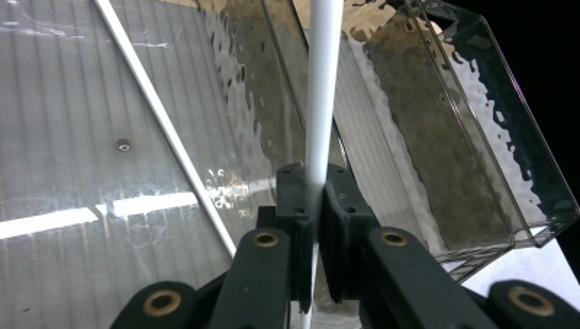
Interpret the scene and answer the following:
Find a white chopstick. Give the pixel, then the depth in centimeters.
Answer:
[321,107], 8.1 centimeters

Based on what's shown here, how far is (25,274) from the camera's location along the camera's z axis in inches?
5.56

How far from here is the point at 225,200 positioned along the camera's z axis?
20.8 cm

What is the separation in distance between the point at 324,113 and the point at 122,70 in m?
0.17

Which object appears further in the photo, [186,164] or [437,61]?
[437,61]

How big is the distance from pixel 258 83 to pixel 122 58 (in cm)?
9.2

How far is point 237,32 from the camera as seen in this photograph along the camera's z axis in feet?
0.70

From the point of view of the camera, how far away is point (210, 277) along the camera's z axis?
0.610 feet

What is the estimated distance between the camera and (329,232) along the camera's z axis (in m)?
0.09

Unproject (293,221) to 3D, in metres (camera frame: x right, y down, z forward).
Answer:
(0.001, 0.014, 0.079)

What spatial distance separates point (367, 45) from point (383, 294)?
0.34 meters

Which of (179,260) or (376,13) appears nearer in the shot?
(179,260)

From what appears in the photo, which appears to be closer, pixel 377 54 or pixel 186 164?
pixel 186 164

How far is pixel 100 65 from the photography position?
194 millimetres

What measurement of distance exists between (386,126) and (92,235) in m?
0.28

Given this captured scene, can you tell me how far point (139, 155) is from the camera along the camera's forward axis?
0.616 feet

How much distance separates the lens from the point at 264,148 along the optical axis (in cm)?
20.0

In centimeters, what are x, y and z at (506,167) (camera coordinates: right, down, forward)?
(27.4, 0.4, 40.0)
